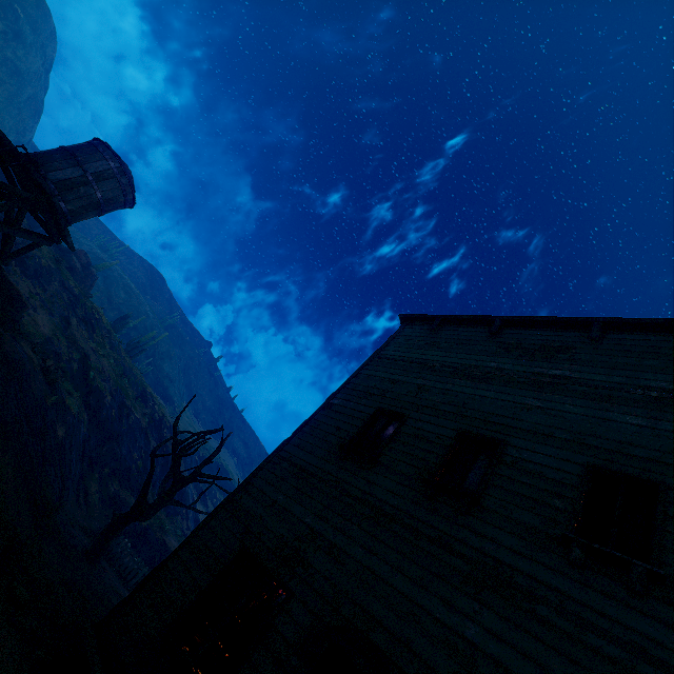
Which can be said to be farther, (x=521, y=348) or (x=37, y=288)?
(x=37, y=288)

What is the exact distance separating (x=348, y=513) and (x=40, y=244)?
1457 cm

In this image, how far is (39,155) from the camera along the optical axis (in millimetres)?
11625

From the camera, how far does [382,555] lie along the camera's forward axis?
496 centimetres

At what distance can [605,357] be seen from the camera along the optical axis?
22.3 feet

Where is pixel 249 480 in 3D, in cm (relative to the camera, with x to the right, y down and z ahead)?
(-190, 311, 729)

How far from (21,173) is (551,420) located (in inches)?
647

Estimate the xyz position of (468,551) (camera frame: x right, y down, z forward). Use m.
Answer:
(1.80, 2.94, 4.62)

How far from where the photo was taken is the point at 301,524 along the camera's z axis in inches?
233

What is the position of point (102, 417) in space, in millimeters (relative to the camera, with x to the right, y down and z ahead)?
(-14862, 5110, 21375)

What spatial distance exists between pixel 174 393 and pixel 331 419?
57.4 metres

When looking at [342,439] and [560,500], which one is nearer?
[560,500]

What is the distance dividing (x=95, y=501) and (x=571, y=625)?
22.0 metres

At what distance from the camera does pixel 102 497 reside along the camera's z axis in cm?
1900

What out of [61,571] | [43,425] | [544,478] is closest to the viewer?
[544,478]

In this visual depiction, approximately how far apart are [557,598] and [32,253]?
3118 centimetres

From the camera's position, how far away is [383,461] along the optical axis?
255 inches

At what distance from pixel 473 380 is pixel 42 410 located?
16160mm

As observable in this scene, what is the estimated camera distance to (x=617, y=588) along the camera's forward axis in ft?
12.4

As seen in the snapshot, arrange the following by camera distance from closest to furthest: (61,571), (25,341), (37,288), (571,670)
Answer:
(571,670) → (61,571) → (25,341) → (37,288)

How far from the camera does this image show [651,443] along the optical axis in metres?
5.00

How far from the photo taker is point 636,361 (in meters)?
6.43

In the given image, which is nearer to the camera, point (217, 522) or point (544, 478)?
point (544, 478)
